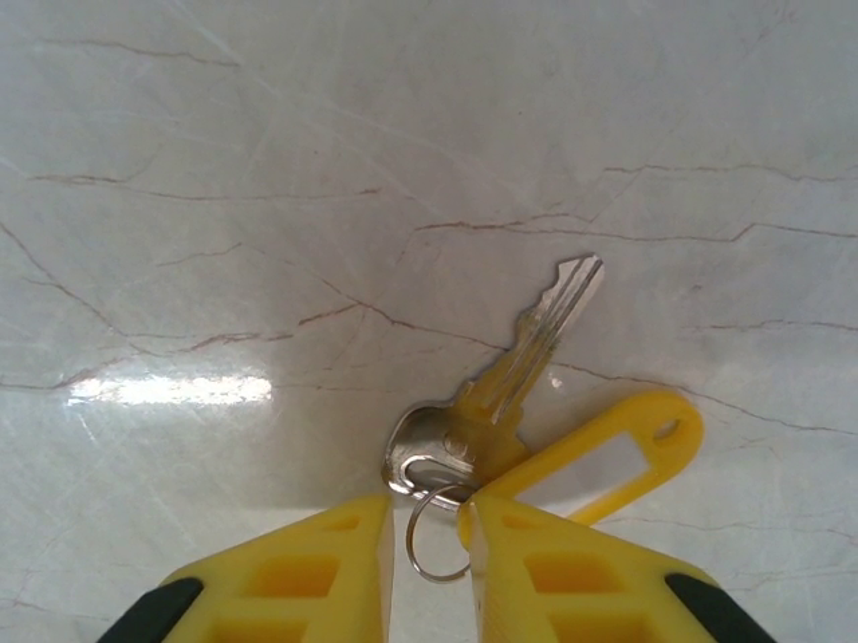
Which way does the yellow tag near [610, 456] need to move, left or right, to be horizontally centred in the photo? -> left
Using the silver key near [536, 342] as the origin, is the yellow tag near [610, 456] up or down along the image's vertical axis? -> down
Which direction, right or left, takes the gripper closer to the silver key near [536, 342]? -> right
